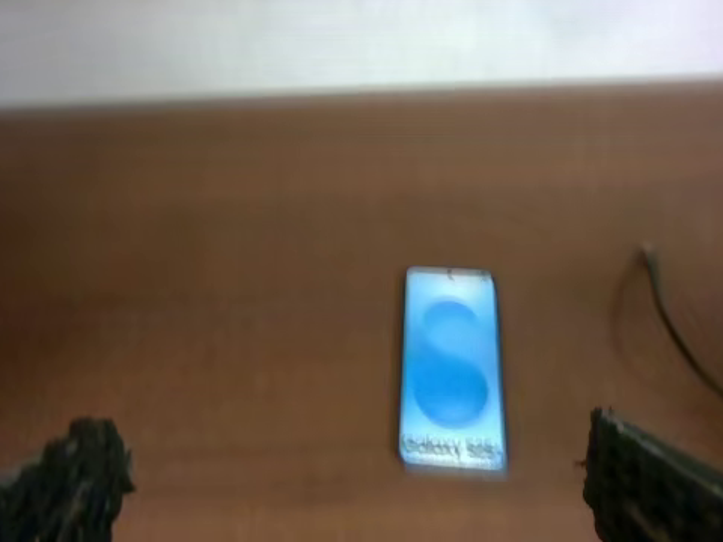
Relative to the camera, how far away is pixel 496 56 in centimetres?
52.5

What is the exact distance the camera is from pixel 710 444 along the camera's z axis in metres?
0.347

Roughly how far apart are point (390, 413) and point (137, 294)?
23.9 centimetres

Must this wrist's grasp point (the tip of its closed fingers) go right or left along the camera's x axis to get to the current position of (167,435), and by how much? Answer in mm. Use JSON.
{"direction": "left", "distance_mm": 141}

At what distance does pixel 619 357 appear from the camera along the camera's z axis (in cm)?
38.3

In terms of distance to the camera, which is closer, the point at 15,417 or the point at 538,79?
the point at 15,417

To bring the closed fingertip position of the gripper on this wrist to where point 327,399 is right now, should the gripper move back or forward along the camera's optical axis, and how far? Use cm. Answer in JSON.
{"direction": "forward", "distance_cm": 27.4}

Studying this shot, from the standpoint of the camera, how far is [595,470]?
95 millimetres

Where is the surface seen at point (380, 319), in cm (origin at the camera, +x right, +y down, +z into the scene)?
(1.6, 4.0, 40.4)

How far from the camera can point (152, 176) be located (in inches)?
19.44

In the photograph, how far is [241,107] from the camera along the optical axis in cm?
54.8

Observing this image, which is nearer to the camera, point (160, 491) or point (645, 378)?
point (160, 491)

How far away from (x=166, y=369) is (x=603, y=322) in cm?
35.4

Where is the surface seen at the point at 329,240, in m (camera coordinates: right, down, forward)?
(-0.030, -0.028, 0.449)

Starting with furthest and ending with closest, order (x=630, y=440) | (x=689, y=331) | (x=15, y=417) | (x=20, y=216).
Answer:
(x=20, y=216)
(x=689, y=331)
(x=15, y=417)
(x=630, y=440)

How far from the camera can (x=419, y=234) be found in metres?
0.450

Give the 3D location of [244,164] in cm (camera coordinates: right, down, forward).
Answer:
(-11.9, -10.9, 50.1)

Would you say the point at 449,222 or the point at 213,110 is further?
the point at 213,110

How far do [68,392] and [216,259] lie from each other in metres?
0.156

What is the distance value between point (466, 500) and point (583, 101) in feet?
1.457

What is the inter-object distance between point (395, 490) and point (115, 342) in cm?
25.1

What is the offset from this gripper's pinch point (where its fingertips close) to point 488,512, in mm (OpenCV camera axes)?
(87, 128, 231)

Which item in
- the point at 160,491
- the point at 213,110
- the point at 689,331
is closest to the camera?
the point at 160,491

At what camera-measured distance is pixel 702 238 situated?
1.455 ft

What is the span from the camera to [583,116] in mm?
532

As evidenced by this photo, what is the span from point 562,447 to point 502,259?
16.3cm

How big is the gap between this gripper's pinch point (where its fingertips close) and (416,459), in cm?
26.7
